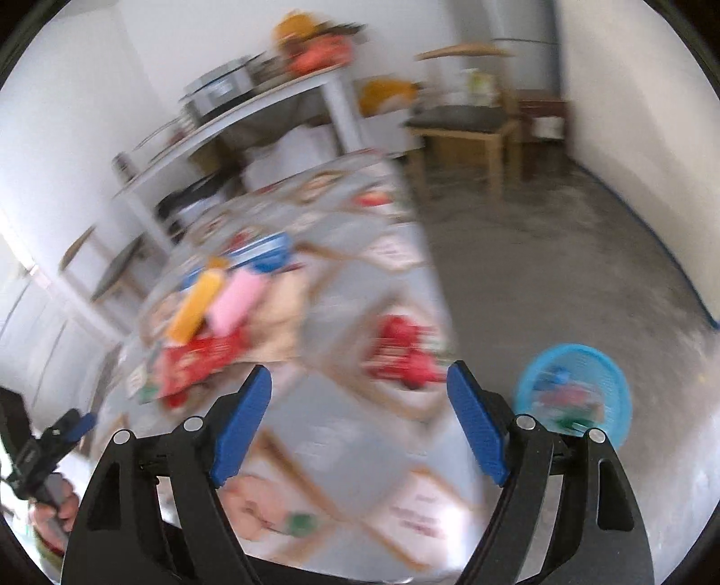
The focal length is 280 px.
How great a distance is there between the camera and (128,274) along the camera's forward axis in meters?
1.05

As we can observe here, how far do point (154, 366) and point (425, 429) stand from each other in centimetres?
41.2

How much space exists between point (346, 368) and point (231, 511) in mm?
187

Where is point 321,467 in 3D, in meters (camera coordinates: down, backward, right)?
(0.139, -0.197, -0.030)

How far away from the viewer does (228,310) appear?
0.31 metres

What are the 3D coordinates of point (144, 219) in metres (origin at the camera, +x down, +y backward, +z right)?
(-0.401, -1.065, -1.088)

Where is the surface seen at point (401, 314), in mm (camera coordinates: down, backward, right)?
(17, -278, 45)

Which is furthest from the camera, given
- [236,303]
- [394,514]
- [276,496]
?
[236,303]

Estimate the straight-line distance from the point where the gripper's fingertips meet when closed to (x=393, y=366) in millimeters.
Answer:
116

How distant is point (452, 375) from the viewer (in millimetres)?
102

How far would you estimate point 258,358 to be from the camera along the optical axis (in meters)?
0.29

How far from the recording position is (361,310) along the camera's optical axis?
11.54 inches

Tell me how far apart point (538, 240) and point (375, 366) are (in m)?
0.97

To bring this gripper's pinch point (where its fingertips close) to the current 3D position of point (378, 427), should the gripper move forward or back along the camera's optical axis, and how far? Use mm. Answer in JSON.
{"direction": "forward", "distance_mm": 76}

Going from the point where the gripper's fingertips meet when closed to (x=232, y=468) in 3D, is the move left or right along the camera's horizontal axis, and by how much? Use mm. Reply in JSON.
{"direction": "left", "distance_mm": 40}

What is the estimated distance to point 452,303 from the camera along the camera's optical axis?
2.753 ft

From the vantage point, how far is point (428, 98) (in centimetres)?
146.6

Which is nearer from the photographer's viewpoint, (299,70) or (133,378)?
(133,378)

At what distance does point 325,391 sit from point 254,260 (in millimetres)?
246

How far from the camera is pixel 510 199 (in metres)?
1.08

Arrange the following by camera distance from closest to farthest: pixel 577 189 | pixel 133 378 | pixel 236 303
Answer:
pixel 236 303 < pixel 133 378 < pixel 577 189

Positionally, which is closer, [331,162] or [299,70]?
[331,162]

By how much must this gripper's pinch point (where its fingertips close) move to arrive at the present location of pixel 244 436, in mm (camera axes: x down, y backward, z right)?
(12, 47, -40)

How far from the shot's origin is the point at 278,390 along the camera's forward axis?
263 millimetres

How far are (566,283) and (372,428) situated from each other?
34.50 inches

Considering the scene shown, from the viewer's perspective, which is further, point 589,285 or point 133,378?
point 589,285

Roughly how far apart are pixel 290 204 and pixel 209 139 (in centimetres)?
153.9
